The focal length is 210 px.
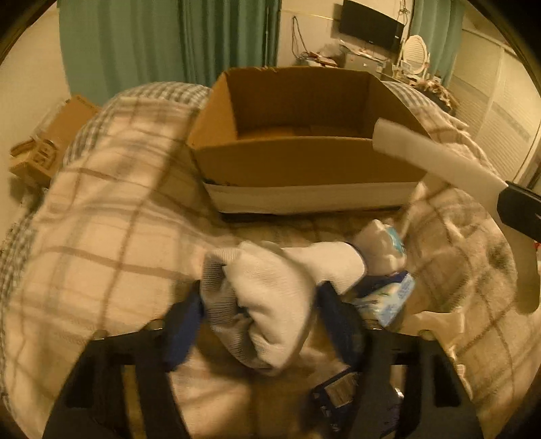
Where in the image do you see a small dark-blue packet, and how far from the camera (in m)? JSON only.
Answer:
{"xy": [338, 395], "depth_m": 0.081}

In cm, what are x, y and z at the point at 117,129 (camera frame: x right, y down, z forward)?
(-20.6, -14.4, 21.6)

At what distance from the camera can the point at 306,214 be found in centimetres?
20.5

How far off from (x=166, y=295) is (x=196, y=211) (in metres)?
0.116

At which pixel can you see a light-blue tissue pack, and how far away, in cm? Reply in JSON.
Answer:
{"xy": [389, 301], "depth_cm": 13.1}

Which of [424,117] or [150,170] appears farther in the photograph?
[424,117]

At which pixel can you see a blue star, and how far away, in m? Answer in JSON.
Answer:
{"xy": [385, 243], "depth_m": 0.156}

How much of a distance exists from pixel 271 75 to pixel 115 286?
0.992ft

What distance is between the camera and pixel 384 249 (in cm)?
15.6

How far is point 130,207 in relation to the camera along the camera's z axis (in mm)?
148

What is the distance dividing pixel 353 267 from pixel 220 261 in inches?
4.14

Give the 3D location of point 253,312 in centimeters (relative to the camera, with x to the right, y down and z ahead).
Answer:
(-0.4, 3.5, 8.5)

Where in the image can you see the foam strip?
(433, 159)

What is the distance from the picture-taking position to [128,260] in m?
0.119

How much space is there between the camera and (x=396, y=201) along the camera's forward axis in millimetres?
191

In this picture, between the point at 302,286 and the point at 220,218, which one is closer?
the point at 302,286

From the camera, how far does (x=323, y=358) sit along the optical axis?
5.04 inches

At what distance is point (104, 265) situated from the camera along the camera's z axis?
0.357 feet

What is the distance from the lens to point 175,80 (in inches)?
54.71

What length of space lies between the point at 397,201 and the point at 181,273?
0.219 m
